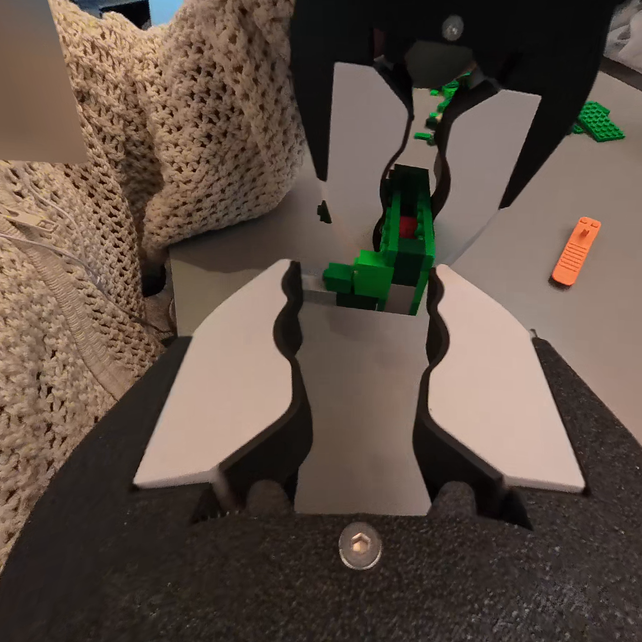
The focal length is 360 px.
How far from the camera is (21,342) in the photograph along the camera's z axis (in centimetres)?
18.5

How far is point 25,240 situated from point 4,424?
3.48 inches

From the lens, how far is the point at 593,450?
6.2 centimetres

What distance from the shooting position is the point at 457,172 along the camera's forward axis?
0.406 ft

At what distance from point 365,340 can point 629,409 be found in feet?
0.49

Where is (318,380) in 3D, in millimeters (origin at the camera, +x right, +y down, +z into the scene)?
(1, 33, 210)

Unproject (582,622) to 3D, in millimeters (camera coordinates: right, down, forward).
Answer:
(31, 35, 42)

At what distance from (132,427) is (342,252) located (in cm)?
21.1

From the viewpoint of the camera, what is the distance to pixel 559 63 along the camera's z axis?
0.10 meters

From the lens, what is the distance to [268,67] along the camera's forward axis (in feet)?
0.65

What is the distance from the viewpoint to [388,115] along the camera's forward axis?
4.57 inches

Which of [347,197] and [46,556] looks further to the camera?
[347,197]

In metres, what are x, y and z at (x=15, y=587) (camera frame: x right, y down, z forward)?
(-0.039, 0.035, 0.057)

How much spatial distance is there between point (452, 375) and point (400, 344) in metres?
0.14

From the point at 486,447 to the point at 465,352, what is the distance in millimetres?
25

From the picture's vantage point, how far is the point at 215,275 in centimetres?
26.5

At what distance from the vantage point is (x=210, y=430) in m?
0.07

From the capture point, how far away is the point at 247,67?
0.19 meters

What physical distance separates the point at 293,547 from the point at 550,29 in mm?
136
